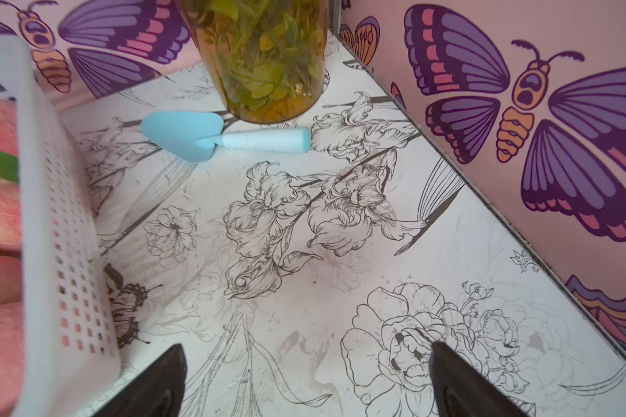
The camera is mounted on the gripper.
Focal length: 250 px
For the TCP to aim directly at the white basket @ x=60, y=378, the required in-plane correction is 11.7 centimeters left and 2.8 centimeters down.
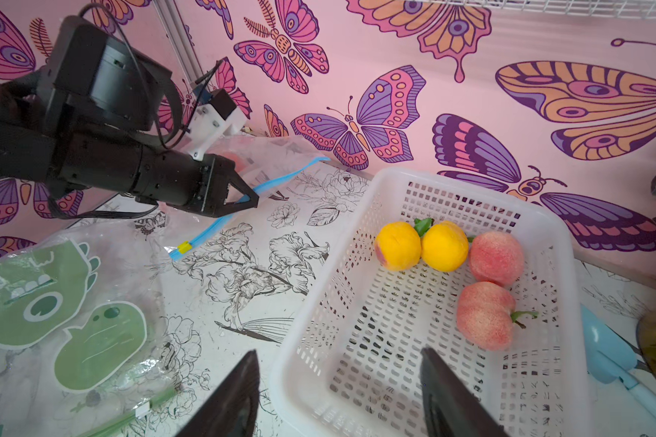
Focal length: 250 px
For the TCP to aim directly at the white basket @ x=346, y=394, the required in-plane correction is 0.8 centimeters right and 23.4 centimeters down.
